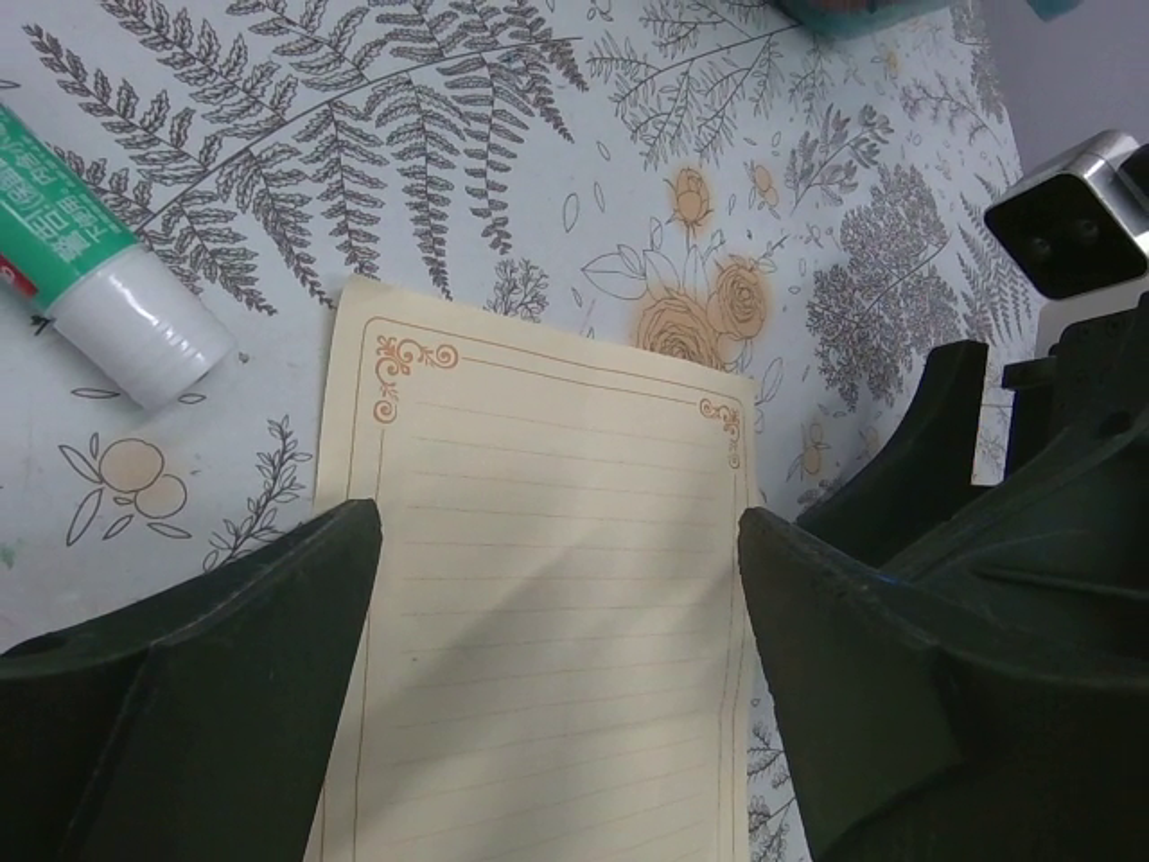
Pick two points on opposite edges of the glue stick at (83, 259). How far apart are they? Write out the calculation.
Real span ≈ 1.8 cm
Edges: (37, 306), (120, 223)
Span in pixels = sqrt((120 - 37)^2 + (306 - 223)^2) = 117 px
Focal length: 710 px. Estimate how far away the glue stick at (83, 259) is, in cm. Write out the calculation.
Distance from the camera = focal length * real span / span in pixels = 710 * 1.8 / 117 = 10.9 cm
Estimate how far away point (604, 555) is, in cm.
19.5
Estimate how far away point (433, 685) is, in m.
0.160
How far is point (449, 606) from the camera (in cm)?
16.4
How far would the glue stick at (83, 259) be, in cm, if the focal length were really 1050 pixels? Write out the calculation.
Distance from the camera = focal length * real span / span in pixels = 1050 * 1.8 / 117 = 16.2 cm
